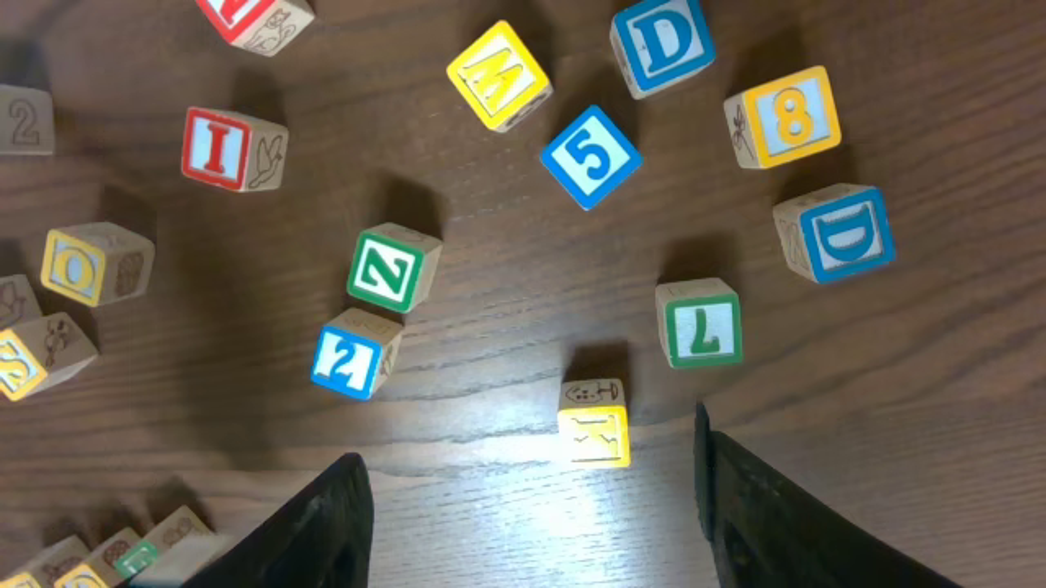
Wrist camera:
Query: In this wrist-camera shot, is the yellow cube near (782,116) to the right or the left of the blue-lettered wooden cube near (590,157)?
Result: right
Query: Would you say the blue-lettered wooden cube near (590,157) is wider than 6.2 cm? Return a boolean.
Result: false
